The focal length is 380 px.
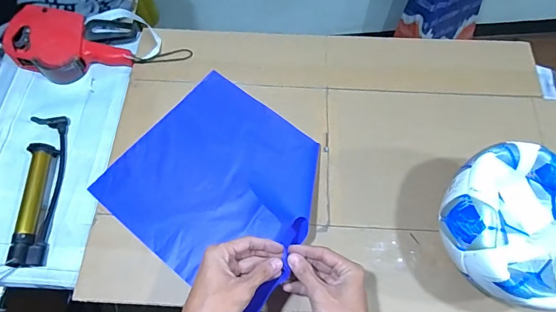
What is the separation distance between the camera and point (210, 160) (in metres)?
0.628

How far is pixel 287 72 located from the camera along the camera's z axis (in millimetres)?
699

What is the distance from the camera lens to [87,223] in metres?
0.588

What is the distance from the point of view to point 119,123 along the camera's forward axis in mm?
667

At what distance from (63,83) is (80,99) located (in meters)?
0.051

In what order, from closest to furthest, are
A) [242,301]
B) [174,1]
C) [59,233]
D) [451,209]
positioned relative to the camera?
[242,301] < [451,209] < [59,233] < [174,1]

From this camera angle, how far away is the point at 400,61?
0.747m

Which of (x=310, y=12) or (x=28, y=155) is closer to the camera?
(x=28, y=155)

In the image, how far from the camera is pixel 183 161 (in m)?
0.629

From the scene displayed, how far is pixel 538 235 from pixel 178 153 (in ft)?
1.807

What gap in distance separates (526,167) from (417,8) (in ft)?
4.123

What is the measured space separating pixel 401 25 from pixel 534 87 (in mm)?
1098

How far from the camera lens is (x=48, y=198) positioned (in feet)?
1.945

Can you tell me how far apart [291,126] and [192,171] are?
7.15 inches

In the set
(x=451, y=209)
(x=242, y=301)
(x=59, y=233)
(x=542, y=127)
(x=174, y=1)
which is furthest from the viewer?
(x=174, y=1)

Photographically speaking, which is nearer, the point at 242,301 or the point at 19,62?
the point at 242,301

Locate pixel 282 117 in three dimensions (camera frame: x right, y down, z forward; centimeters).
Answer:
(0.8, -6.7, 65.4)

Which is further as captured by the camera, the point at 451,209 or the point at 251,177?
the point at 251,177

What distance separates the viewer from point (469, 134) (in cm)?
66.6

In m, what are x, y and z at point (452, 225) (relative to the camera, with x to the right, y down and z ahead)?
(0.225, 0.090, 0.486)

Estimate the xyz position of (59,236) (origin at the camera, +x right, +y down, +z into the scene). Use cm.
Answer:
(-33.3, 12.3, 57.3)

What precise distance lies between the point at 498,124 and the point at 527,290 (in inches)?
13.09

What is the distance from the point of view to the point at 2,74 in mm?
706
